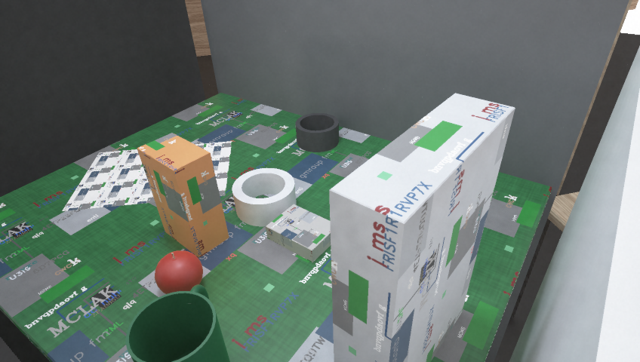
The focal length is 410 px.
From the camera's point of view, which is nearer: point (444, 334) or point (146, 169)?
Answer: point (444, 334)
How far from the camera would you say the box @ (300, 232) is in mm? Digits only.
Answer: 640
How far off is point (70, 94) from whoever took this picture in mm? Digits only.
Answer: 939
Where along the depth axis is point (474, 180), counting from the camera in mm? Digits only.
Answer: 345
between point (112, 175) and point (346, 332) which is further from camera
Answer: point (112, 175)
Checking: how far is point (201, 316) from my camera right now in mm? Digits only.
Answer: 466
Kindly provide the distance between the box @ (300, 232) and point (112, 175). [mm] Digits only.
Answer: 456
